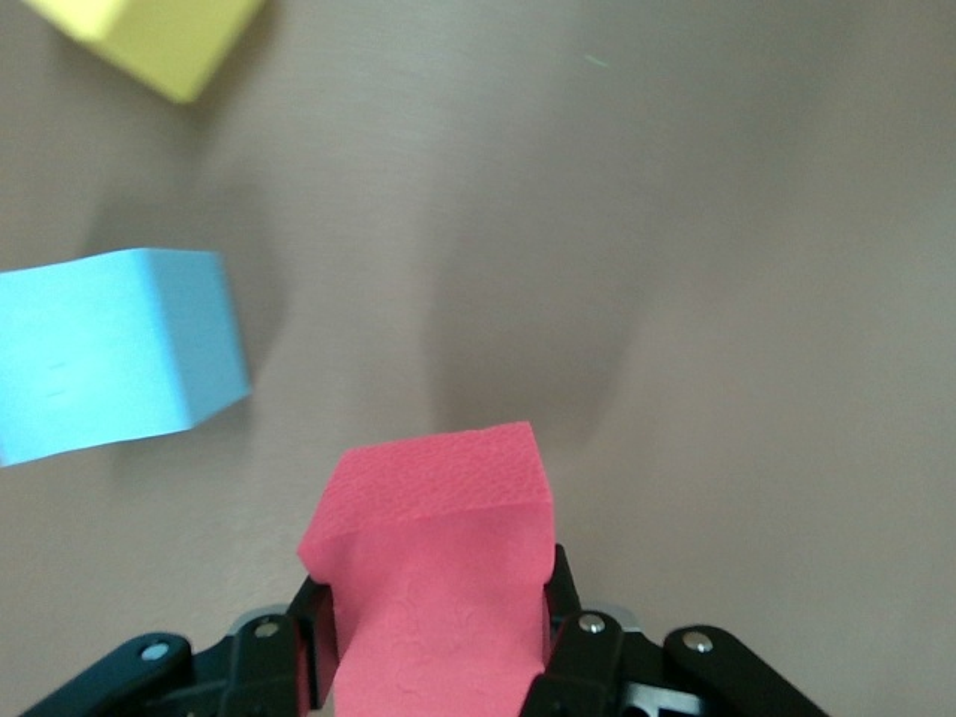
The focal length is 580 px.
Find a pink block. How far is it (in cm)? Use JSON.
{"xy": [429, 538], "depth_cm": 12.5}
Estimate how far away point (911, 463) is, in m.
0.26
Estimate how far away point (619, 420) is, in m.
0.25
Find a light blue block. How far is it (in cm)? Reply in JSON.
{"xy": [121, 350], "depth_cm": 17.7}
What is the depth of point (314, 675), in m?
0.12
